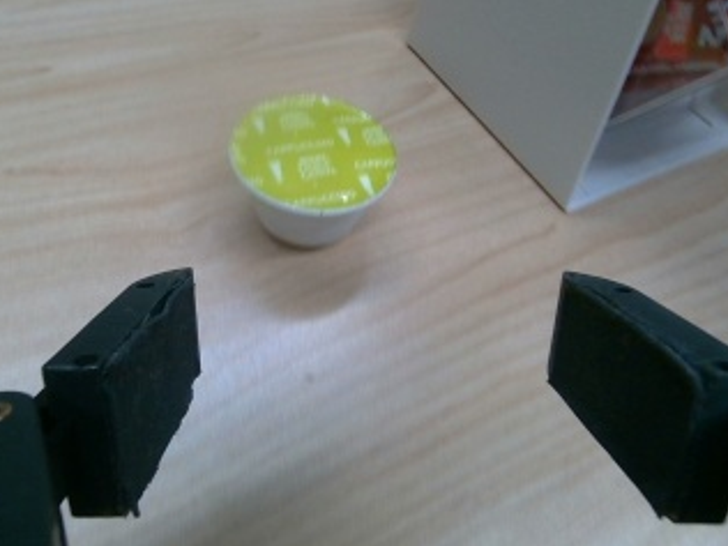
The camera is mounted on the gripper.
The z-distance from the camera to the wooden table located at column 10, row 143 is 18.0 cm.
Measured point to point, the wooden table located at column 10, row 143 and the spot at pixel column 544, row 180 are 21.5 cm apart.
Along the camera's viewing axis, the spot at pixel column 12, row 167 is 17.5 cm out.
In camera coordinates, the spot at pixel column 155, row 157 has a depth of 19.0 cm.
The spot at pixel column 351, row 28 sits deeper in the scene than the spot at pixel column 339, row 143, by 11.0 cm.
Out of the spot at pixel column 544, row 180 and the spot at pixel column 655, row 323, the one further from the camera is the spot at pixel column 544, row 180.
